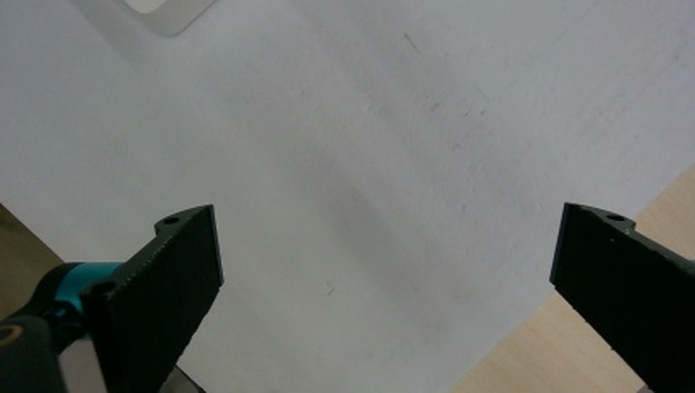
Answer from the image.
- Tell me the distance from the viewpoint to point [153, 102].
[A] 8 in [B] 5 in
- A
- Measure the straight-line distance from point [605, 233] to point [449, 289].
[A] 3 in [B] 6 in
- B
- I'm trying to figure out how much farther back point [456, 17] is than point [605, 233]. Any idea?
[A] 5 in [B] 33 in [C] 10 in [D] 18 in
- A
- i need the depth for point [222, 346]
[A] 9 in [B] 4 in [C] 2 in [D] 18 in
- A
